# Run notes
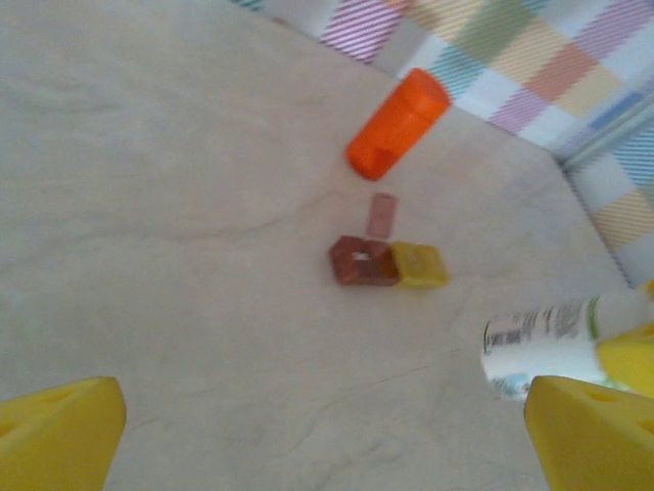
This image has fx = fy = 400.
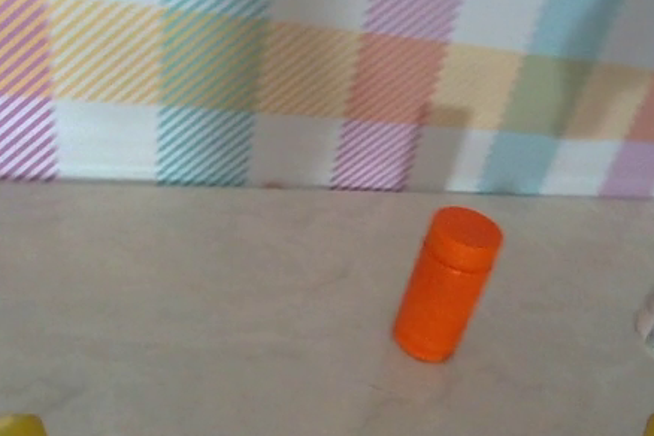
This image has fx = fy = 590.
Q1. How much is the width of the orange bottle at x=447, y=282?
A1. approx. 4.8 cm

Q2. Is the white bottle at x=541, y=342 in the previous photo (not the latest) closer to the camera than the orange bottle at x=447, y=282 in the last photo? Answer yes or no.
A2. yes

